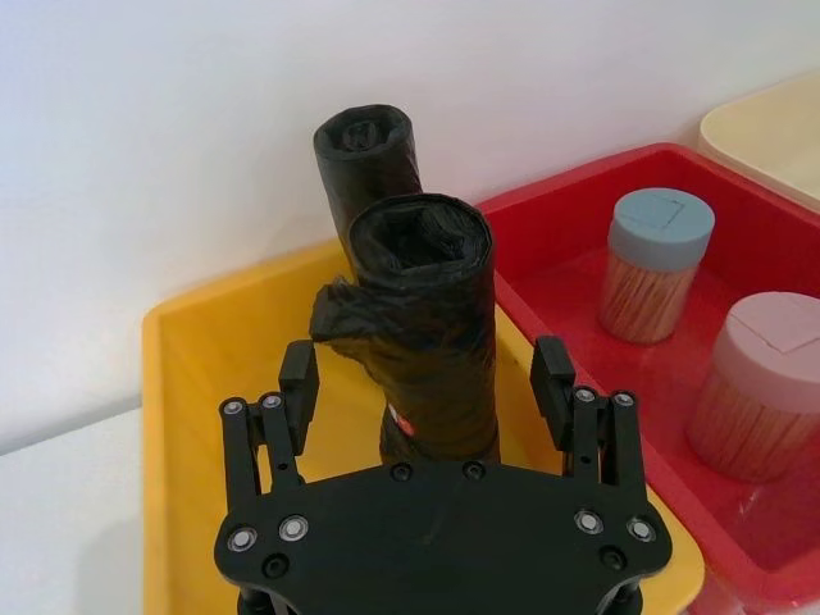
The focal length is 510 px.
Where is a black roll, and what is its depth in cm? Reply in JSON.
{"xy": [414, 319], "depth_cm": 13.5}
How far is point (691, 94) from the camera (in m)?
0.351
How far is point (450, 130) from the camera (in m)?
0.294
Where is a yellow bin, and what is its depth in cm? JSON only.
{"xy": [214, 342], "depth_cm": 31.1}
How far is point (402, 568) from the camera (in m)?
0.100
